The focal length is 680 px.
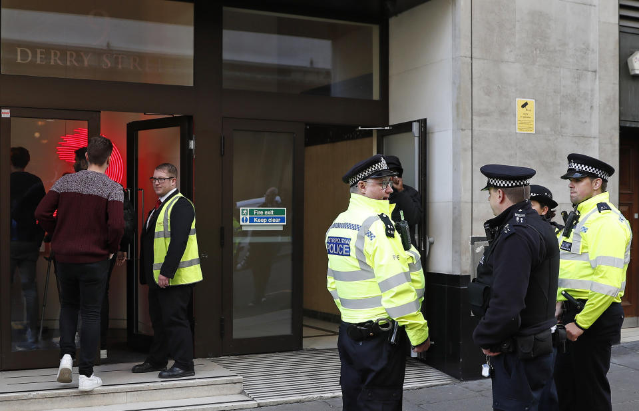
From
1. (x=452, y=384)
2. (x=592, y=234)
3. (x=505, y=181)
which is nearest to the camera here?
(x=505, y=181)

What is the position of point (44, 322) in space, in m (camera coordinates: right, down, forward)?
(-2.61, 1.11, 6.48)

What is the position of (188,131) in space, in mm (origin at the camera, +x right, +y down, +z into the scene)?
(-1372, -775, 7168)

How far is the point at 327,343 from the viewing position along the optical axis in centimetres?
824

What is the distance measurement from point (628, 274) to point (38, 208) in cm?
734

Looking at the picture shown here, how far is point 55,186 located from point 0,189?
1.03 meters

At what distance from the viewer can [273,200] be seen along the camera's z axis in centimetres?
757

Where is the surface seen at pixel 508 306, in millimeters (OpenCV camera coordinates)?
(977, 524, 3537)

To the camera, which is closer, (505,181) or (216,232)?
(505,181)

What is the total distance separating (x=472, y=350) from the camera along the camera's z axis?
683cm

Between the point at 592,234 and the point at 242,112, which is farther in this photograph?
the point at 242,112

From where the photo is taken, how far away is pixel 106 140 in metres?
5.70

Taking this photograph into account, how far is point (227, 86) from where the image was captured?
7297 millimetres

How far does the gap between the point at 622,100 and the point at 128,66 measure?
19.0ft

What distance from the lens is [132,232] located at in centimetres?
666

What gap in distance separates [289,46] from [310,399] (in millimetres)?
3881

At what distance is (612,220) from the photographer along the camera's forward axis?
4.66 meters

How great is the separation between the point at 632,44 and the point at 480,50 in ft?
8.41

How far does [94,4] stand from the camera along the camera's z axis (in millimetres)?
6828

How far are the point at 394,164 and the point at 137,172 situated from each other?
3132 millimetres

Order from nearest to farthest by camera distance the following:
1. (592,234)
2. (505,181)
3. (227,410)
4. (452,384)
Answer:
(505,181)
(592,234)
(227,410)
(452,384)

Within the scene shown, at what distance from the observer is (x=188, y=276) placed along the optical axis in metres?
6.16

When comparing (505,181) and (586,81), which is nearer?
(505,181)
